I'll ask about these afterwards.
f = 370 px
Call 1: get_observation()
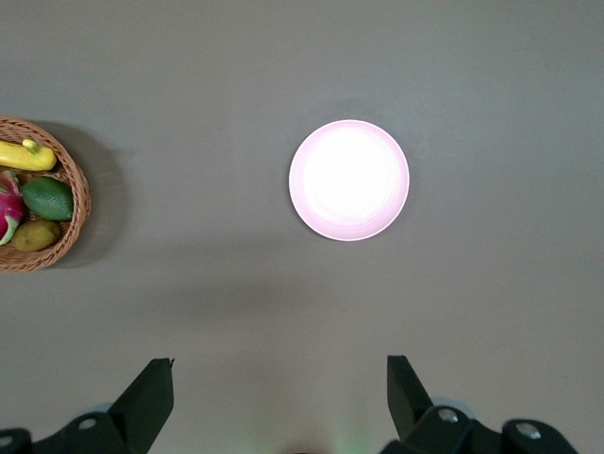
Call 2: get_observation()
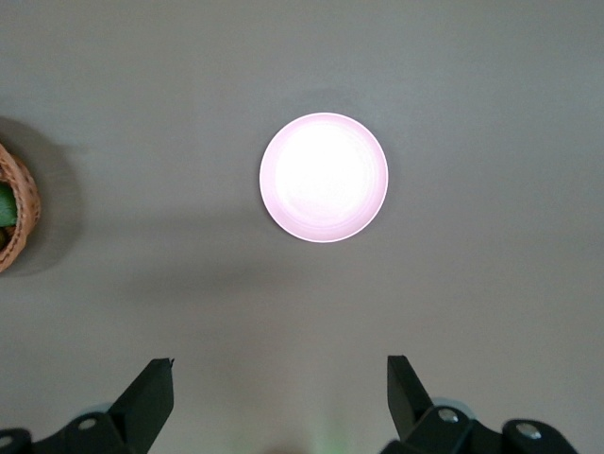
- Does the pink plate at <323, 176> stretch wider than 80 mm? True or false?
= true
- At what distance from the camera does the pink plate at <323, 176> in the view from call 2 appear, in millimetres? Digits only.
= 573
